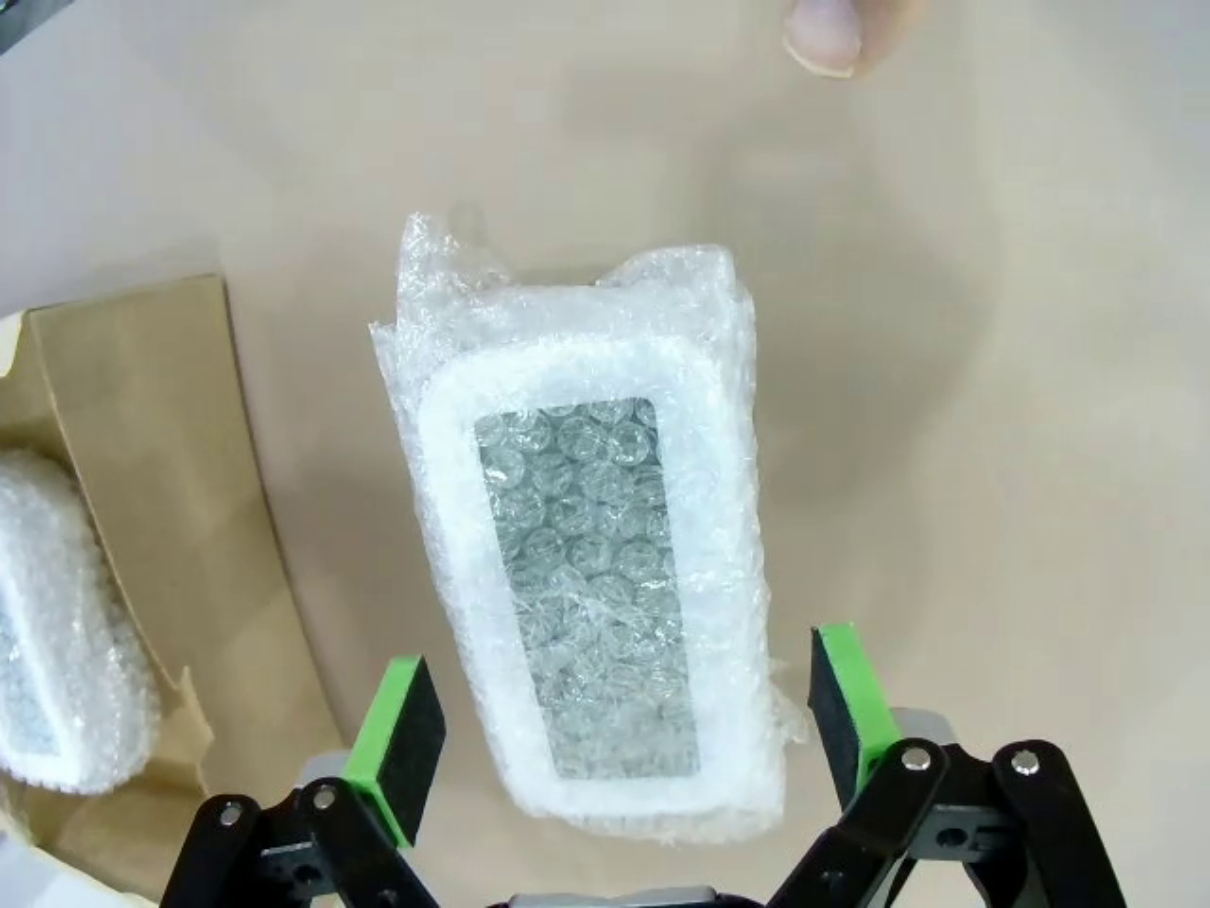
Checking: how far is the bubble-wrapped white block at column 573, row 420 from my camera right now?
about 14.5 cm
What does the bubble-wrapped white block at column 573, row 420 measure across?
about 7.7 cm
